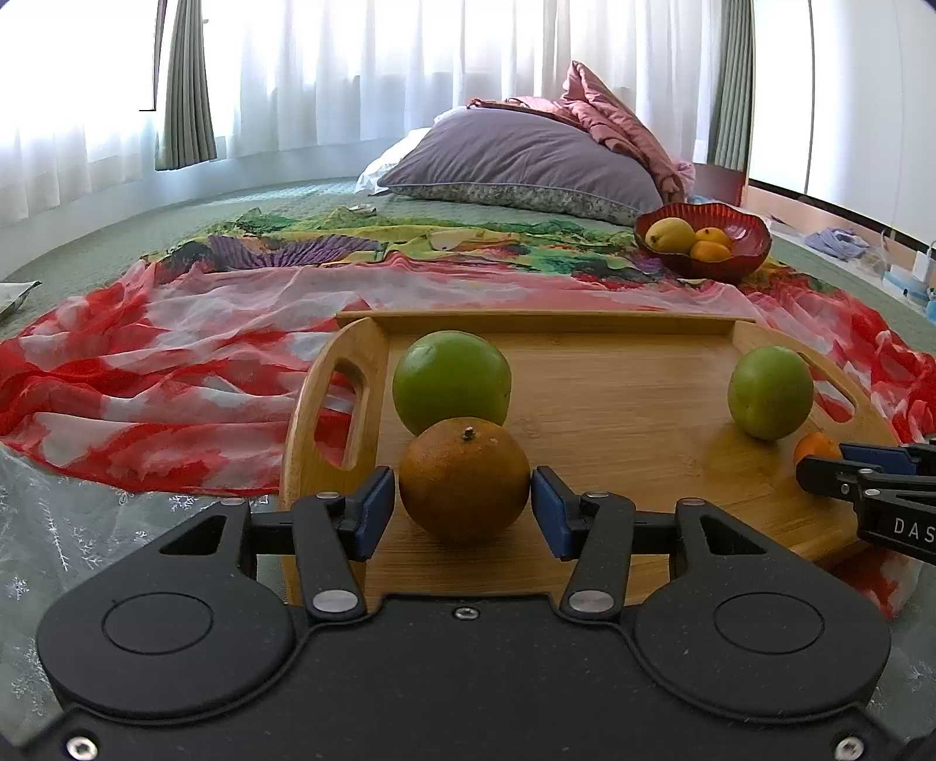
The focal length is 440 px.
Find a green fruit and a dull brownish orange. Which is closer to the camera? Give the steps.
Green fruit: at (451, 381), depth ~ 19.7 cm
Dull brownish orange: at (464, 480), depth ~ 14.9 cm
Compare the depths: 14.9 < 19.7
Closer: dull brownish orange
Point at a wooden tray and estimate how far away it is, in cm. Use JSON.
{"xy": [615, 410], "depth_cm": 25.6}
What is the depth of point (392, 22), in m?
1.231
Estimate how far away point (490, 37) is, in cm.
128.1
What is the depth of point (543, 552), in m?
0.170
